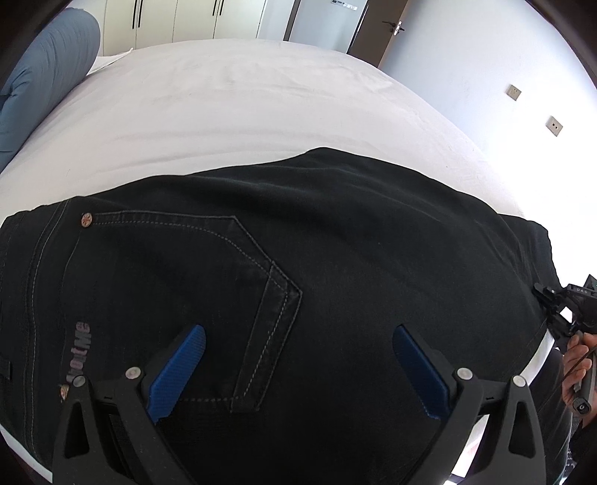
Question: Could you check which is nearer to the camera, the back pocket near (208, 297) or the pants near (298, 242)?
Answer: the back pocket

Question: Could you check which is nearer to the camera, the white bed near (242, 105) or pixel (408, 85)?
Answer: the white bed near (242, 105)

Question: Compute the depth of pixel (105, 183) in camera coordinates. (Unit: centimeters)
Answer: 16.1 cm

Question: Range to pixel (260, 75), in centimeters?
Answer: 34.0 cm

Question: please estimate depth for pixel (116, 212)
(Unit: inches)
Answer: 5.3 in

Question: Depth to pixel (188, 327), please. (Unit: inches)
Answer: 4.0 in

